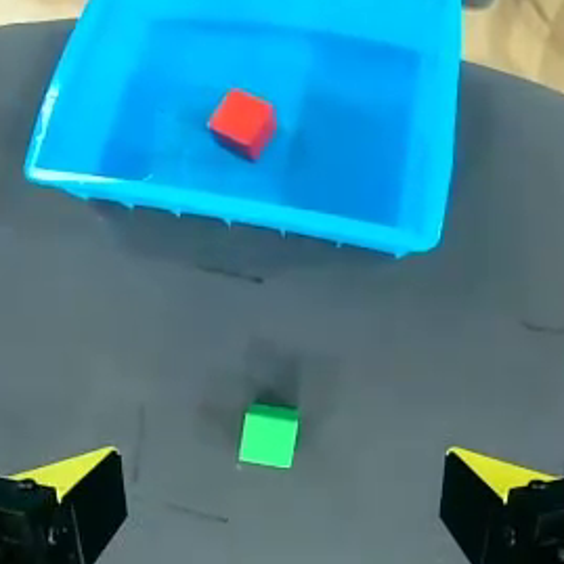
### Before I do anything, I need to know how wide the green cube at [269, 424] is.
1.1 inches

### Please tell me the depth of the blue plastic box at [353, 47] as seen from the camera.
10.6 inches

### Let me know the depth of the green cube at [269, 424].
9.4 inches

